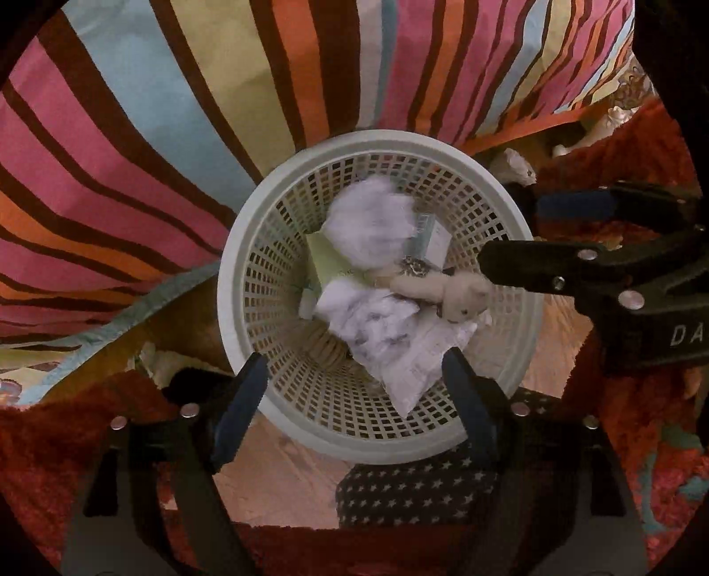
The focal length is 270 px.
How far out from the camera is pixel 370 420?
7.92 inches

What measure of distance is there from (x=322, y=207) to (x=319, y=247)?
0.129 ft

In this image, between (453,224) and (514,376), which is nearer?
(514,376)

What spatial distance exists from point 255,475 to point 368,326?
1.136 ft

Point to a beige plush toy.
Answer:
(452, 290)

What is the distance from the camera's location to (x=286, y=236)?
0.228 m

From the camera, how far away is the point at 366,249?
0.705ft

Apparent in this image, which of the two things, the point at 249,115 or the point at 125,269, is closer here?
the point at 249,115

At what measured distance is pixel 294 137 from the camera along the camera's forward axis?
15.1 cm

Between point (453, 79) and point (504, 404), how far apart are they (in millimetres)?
212

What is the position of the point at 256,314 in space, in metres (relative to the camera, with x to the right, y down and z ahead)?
(-0.073, 0.019, 0.193)

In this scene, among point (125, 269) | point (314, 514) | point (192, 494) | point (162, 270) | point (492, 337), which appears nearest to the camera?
point (192, 494)

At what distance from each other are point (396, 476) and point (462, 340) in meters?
0.141

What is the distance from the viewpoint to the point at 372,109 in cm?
15.8

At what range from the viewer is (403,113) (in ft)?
0.579

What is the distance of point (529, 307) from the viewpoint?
0.637 feet

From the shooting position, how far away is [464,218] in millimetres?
239

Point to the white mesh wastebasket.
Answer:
[266, 248]

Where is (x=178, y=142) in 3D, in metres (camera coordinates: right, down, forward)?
(-0.089, -0.073, 0.101)
